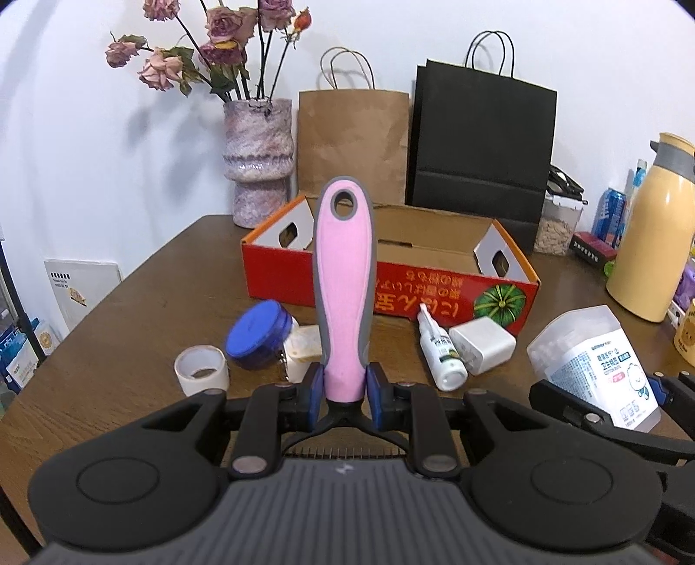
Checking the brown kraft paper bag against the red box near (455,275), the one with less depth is the red box.
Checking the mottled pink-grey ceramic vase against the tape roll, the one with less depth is the tape roll.
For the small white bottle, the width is 2.7 centimeters.
